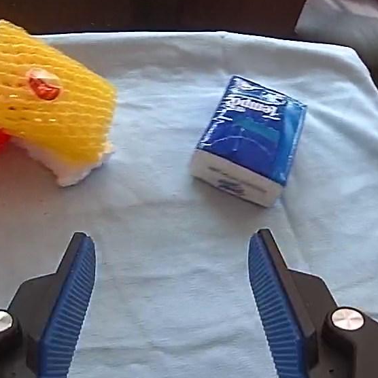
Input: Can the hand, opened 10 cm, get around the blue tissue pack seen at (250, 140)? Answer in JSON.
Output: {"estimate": true}
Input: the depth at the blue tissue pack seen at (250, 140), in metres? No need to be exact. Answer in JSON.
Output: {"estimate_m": 0.23}
